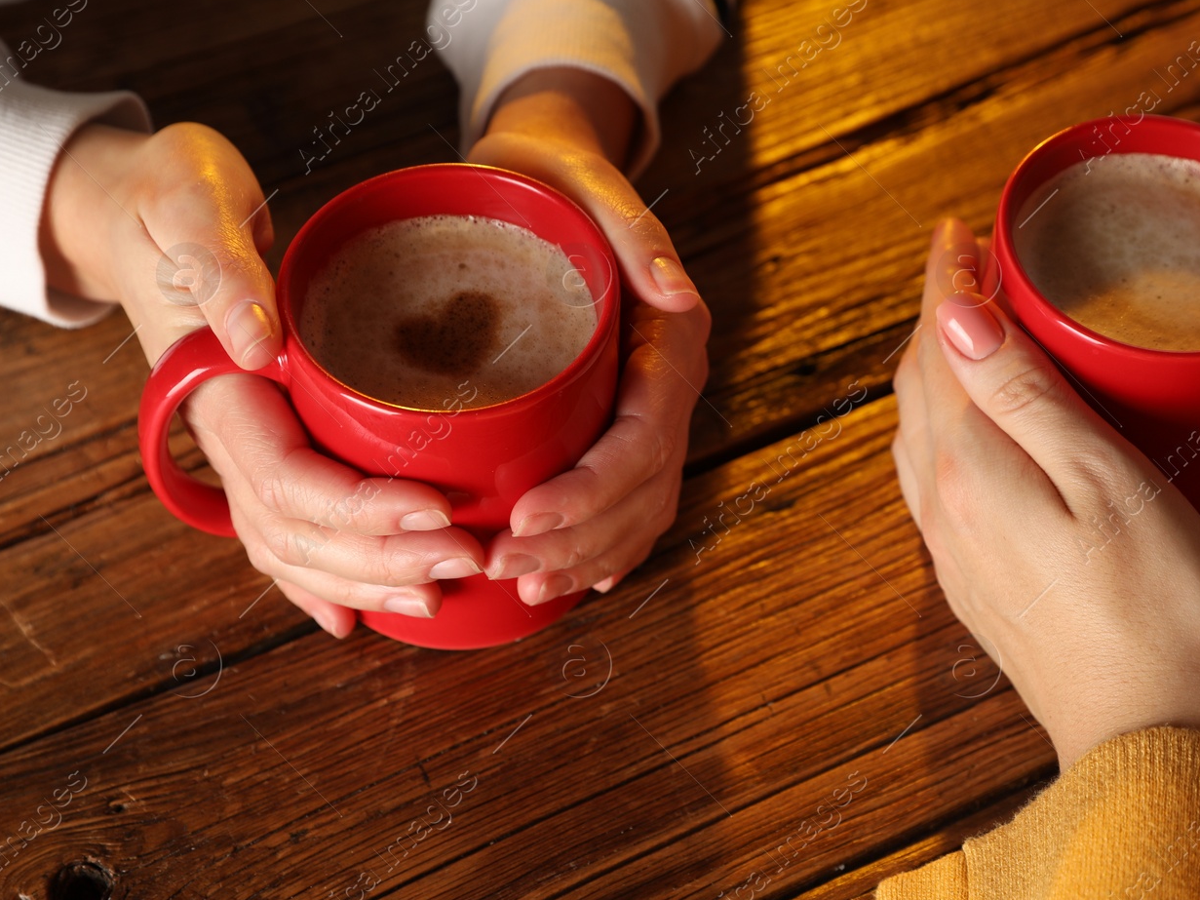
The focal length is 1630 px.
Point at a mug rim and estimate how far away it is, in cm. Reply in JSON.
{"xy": [493, 179], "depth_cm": 41.6}
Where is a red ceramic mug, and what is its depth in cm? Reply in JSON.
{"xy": [420, 436], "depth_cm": 37.9}
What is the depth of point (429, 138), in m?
0.564
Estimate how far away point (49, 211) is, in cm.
48.5
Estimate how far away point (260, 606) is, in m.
0.472
